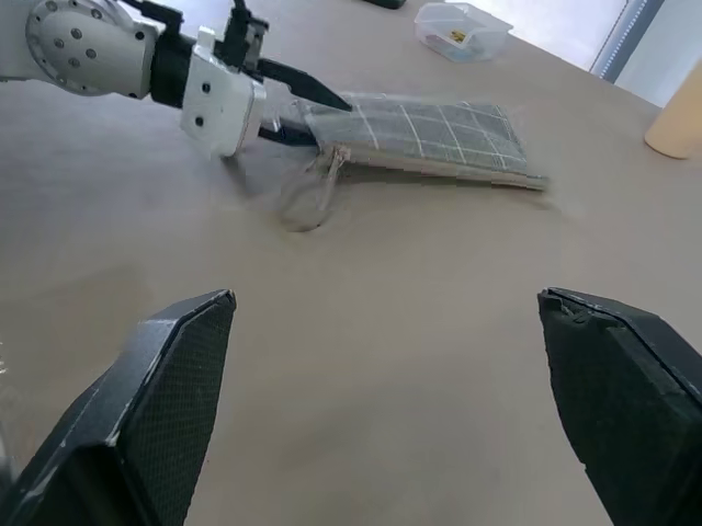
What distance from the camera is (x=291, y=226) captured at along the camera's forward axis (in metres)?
0.28

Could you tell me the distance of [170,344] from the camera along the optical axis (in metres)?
0.07

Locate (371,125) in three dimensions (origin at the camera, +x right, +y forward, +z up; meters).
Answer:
(0.020, 0.324, 0.103)

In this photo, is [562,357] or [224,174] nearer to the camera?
[562,357]

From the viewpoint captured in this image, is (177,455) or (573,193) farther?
(573,193)

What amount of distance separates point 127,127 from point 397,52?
381 millimetres

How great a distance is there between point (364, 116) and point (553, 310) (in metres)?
0.27

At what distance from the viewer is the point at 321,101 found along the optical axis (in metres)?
0.32

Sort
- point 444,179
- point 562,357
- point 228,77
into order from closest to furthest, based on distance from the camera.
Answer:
point 562,357 → point 228,77 → point 444,179

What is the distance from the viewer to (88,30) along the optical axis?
0.25 meters

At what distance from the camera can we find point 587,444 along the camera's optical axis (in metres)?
0.08

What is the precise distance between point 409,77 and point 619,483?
51.1 centimetres

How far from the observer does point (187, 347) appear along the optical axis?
0.245ft

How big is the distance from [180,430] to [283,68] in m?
0.28

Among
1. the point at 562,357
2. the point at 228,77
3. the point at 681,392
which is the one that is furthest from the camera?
the point at 228,77

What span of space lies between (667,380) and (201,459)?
0.08m

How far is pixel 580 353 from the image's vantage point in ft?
0.27

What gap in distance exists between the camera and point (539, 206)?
35.3 cm

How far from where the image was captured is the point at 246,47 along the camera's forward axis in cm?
24.8

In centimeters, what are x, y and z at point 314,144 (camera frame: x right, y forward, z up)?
(-2.2, 31.2, 8.6)

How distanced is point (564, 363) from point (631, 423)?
21mm

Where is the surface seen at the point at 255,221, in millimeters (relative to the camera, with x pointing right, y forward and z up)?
(-58, 280, 27)
